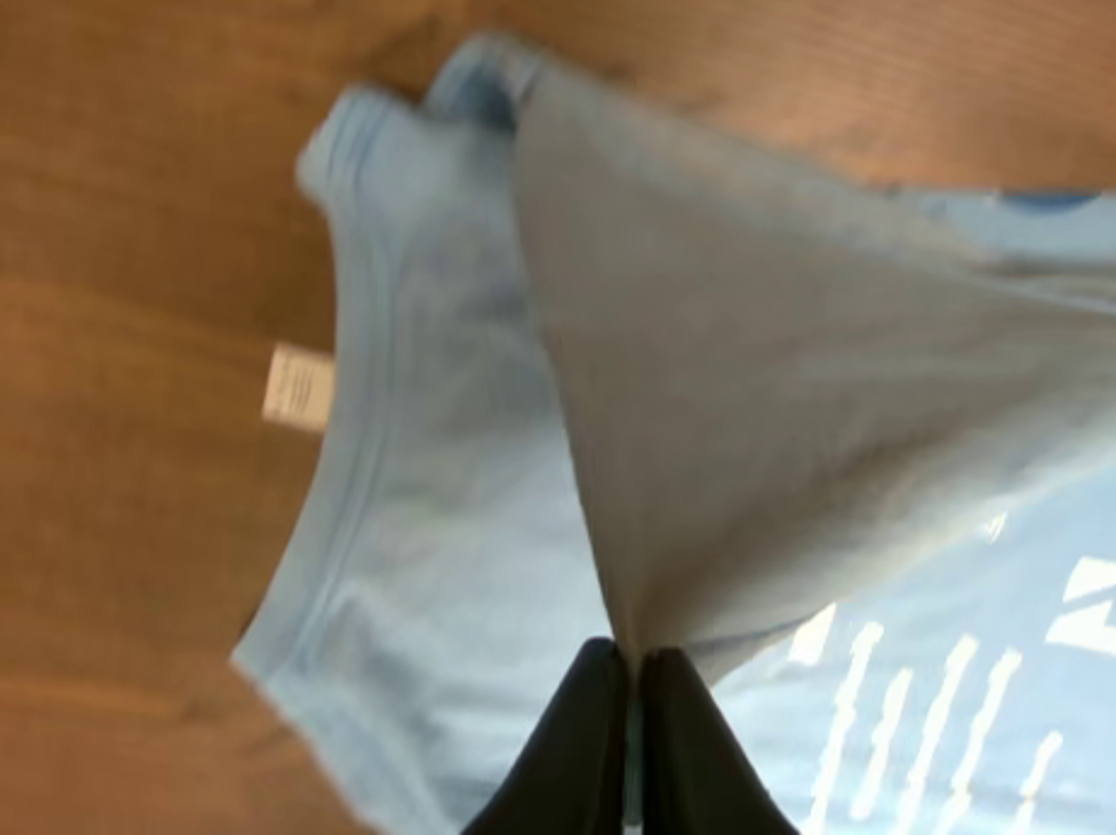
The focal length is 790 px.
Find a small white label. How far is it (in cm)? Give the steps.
Location: (301, 386)
Edges: (292, 424), (307, 353)
Size in the image = sqrt((307 - 292)**2 + (424 - 353)**2) = 73 px
Actual size ~ 2.7 cm
Depth = focal length * actual size / size in the image = 790 * 2.7 / 73 = 29.2 cm
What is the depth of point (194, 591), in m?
0.308
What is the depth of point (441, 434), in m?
0.289
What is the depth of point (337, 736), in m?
0.331
